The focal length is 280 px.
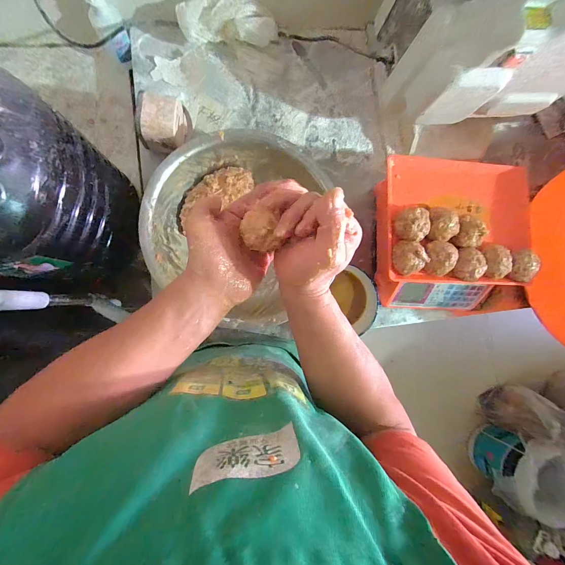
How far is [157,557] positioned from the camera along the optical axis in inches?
5.12

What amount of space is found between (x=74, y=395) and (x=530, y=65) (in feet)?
2.50

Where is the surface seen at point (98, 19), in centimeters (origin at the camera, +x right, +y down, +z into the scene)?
(-35.4, -50.5, 54.2)

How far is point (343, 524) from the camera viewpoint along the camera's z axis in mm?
159

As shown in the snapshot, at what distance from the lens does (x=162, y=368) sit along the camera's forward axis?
0.29m

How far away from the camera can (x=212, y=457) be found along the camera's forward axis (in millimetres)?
191

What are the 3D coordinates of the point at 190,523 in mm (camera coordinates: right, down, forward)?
(-47, 123, 145)

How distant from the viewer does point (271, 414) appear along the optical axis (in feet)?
0.79

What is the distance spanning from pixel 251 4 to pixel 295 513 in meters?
0.77

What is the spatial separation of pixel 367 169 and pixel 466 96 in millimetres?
212

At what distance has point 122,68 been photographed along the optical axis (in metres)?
0.63

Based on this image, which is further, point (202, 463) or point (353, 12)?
point (353, 12)

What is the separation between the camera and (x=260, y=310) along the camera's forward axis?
0.53 metres

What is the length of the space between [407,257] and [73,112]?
754 millimetres

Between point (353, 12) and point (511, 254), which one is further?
point (353, 12)

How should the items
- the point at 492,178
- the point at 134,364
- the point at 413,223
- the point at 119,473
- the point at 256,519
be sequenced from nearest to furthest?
the point at 256,519 < the point at 119,473 < the point at 134,364 < the point at 413,223 < the point at 492,178

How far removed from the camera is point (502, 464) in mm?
1365

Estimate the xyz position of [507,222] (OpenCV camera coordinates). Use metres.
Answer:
(0.419, -0.112, 0.525)

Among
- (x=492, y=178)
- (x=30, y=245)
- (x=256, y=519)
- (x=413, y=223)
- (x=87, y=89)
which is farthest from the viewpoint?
(x=87, y=89)

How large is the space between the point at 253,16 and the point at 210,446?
715 mm

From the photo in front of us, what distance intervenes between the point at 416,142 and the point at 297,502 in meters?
0.69

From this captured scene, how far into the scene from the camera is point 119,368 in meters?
0.28
